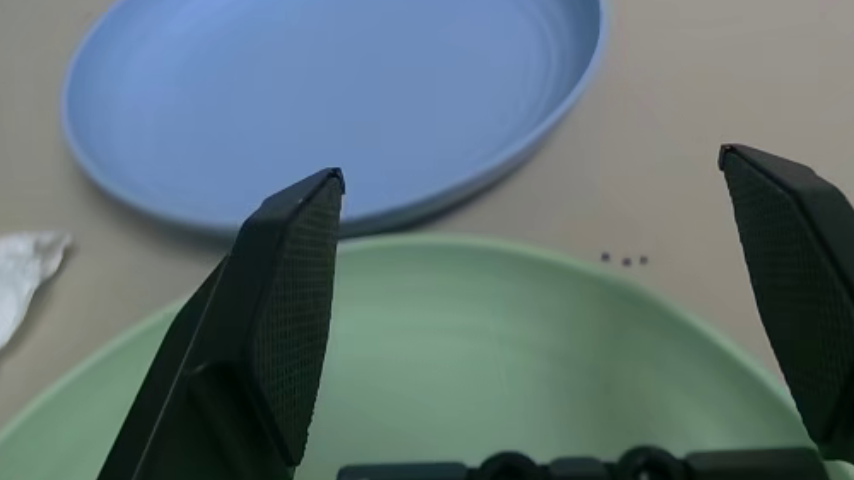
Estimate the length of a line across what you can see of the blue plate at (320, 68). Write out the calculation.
Actual size ~ 18.8 cm
Edges: (70, 68), (593, 68)
Apparent size = 593 - 70 = 523 px
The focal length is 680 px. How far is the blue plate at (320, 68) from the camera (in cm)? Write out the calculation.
Depth = focal length * actual size / apparent size = 680 * 18.8 / 523 = 24.4 cm
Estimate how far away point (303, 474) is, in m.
0.16
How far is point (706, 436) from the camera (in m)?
0.15
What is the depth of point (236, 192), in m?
0.22
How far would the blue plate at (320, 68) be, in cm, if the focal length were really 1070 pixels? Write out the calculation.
Depth = focal length * actual size / apparent size = 1070 * 18.8 / 523 = 38.5 cm
